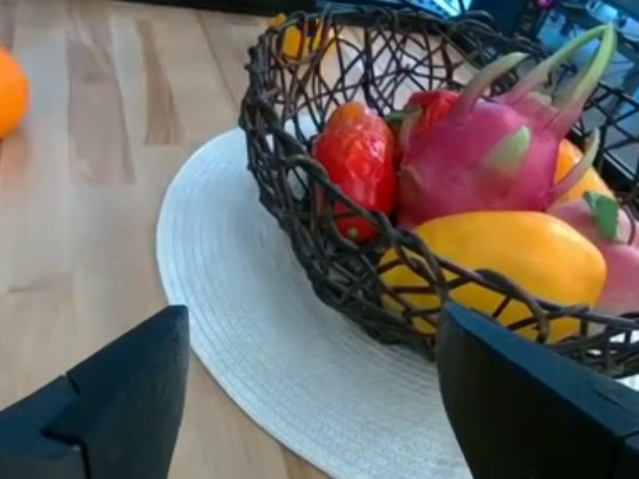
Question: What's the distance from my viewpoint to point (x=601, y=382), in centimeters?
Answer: Roughly 7.9 cm.

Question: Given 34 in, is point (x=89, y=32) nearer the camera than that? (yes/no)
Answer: Yes

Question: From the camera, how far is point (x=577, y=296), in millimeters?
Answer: The depth is 263 mm.

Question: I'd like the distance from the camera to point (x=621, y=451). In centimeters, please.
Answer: Close to 6.6 cm.

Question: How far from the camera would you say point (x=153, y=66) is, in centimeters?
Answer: 49.2 cm, roughly.

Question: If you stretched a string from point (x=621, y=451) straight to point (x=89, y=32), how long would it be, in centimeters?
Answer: The distance is about 55.7 cm.

